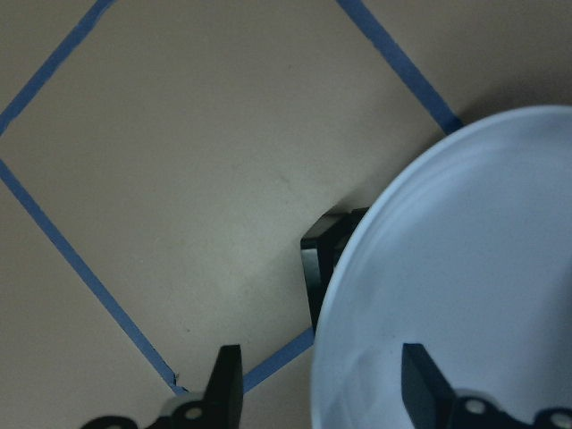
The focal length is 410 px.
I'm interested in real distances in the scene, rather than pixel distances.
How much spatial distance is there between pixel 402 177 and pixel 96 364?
0.246 metres

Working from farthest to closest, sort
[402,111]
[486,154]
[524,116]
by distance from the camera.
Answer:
[402,111]
[486,154]
[524,116]

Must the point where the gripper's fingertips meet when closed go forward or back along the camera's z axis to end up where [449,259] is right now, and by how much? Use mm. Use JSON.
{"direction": "forward", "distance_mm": 32}

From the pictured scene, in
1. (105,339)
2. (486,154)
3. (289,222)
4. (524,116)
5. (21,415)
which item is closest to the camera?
(524,116)

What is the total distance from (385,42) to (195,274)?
0.575 feet

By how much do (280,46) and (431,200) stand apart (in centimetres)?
12.1

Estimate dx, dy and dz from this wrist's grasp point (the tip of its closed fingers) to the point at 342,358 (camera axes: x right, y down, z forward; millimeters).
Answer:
(11, 4, 18)

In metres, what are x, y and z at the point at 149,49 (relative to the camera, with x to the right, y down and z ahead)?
(-0.082, -0.099, 0.246)

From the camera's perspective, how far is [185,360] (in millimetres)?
272

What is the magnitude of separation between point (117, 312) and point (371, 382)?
0.575 ft

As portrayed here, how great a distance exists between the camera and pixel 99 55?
253 millimetres

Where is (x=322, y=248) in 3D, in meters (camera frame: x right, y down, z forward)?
(0.014, 0.013, 0.171)

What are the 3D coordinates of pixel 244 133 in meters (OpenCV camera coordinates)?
(-0.026, -0.048, 0.243)

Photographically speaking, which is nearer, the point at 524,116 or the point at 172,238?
the point at 524,116

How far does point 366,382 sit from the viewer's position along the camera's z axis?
0.189 metres

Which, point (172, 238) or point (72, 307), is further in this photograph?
point (72, 307)

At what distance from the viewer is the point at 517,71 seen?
0.211 metres

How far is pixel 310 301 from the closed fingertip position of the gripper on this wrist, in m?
0.025

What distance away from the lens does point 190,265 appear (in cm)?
26.2

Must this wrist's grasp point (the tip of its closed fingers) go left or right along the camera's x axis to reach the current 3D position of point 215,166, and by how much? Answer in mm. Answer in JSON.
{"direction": "left", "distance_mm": 56}

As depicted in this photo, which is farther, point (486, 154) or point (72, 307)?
point (72, 307)

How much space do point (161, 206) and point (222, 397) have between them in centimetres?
16.4

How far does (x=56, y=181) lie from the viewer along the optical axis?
0.890 feet

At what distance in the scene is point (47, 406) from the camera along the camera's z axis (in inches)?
11.80

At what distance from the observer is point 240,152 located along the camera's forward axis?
24.5 centimetres

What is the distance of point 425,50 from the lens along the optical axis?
8.56 inches

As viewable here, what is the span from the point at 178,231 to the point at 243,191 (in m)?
0.050
